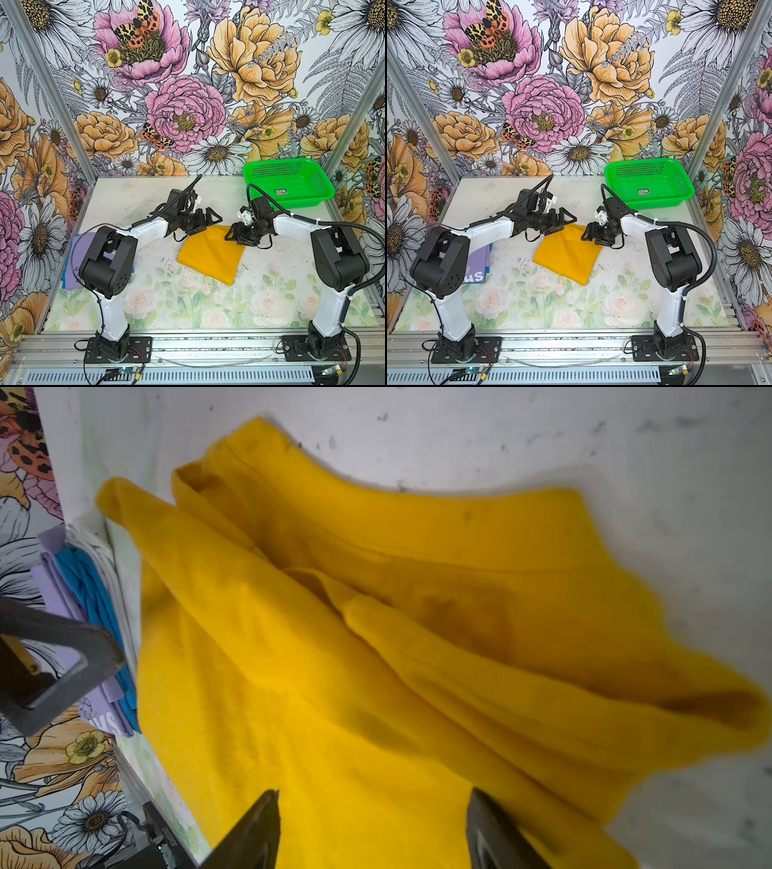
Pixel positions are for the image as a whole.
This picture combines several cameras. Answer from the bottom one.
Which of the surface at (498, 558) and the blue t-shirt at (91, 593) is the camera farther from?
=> the blue t-shirt at (91, 593)
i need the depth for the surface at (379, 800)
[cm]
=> around 11.3 cm
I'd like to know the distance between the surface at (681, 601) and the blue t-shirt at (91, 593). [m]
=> around 0.451 m
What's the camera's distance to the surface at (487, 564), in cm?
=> around 8.7 cm
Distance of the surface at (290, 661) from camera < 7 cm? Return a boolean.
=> false
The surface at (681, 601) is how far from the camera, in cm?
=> around 6.9 cm
